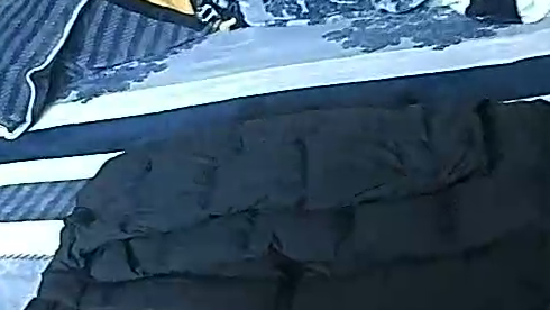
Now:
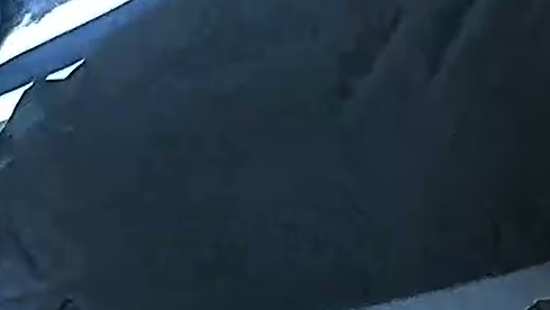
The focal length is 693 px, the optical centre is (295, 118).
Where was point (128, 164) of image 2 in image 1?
[180, 254]
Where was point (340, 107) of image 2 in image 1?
[374, 250]
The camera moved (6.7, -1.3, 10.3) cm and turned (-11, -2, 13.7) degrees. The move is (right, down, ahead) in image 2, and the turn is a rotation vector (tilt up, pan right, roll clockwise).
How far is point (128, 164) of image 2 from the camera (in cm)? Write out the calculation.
Match in image 1: (180, 254)
Lens distortion: small
Without the rotation = (180, 254) rotated by (11, 2, -13.7) degrees = (226, 140)
Disparity in x = 226 - 128 = 98 px
Pixels from centre = 226 - 295 = -69 px
Depth = (focal length × move right - pixels from centre × move ahead) / disparity = (693 × 6.7 - (-69) × 10.3) / 98 = (4643.1 - (-710.7)) / 98 = 5353.8 / 98 = 54.6 cm
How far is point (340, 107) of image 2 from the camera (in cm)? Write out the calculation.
Match in image 1: (374, 250)
Lens distortion: small
Without the rotation = (374, 250) rotated by (11, 2, -13.7) degrees = (410, 92)
Disparity in x = 410 - 340 = 70 px
Pixels from centre = 410 - 295 = 115 px
Depth = (focal length × move right - pixels from centre × move ahead) / disparity = (693 × 6.7 - 115 × 10.3) / 70 = (4643.1 - 1184.5) / 70 = 3458.6 / 70 = 49.4 cm
